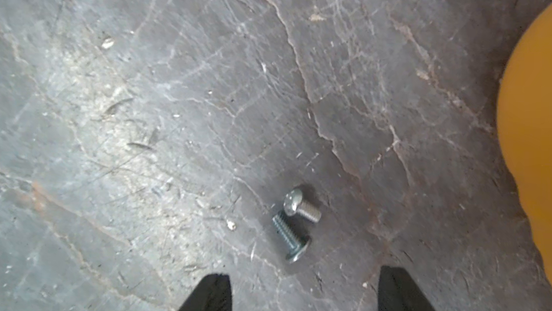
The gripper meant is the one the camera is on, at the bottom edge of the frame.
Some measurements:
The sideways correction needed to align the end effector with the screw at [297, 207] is 0.4 centimeters left.
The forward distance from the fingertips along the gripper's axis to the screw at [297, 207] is 3.3 centimeters.
